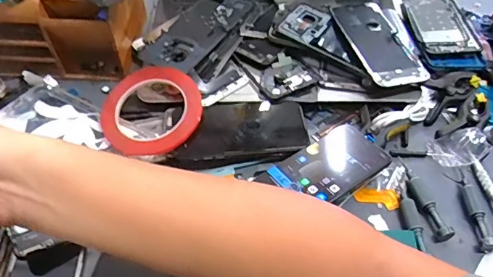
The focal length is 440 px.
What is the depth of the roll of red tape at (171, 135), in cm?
49.1
